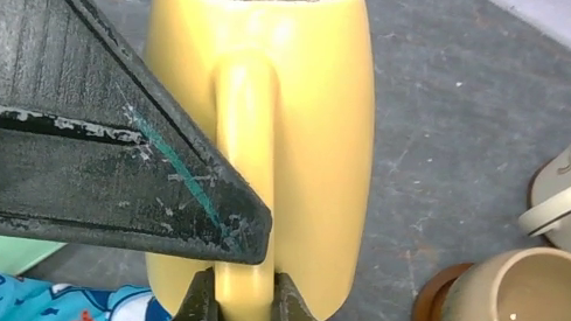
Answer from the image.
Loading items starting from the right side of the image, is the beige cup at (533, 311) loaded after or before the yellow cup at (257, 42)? Before.
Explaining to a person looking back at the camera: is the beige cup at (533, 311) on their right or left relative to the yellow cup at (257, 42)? Left.
